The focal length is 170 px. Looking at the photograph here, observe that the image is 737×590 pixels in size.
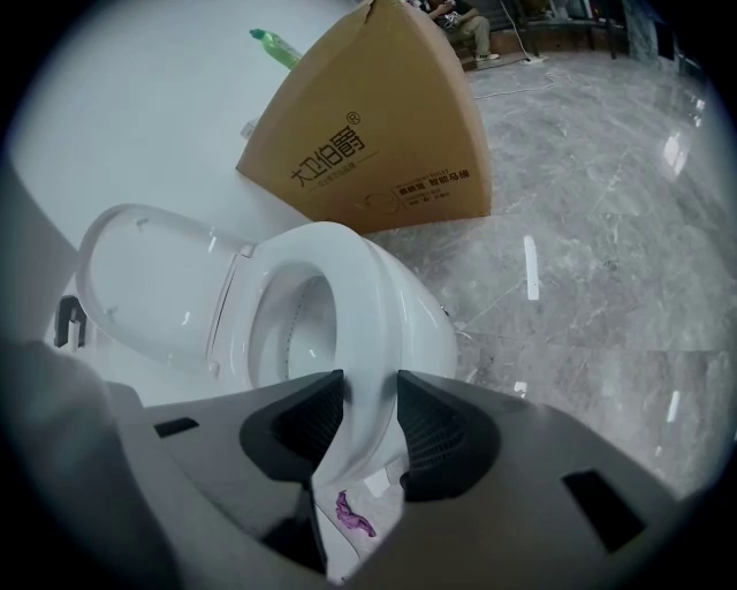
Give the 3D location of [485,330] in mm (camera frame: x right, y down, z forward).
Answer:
(306, 104, 411)

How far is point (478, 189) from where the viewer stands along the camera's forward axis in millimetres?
413

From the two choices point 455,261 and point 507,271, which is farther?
point 455,261

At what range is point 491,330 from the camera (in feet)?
1.315

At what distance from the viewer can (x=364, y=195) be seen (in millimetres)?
586

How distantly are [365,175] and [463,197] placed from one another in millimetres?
314

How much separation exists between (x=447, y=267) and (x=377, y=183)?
35.9 centimetres

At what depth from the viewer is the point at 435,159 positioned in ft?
1.211

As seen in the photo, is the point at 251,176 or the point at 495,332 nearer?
the point at 495,332

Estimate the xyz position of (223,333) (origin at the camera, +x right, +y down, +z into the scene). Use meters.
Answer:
(-0.376, 0.108, 0.358)

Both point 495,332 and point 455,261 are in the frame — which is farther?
point 455,261

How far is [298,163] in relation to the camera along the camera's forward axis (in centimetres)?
48.1

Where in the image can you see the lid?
(150,288)

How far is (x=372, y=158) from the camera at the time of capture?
0.418m

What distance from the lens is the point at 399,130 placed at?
0.319 m

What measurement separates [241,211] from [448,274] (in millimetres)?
874

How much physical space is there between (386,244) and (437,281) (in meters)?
0.310

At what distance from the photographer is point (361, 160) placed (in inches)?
17.13
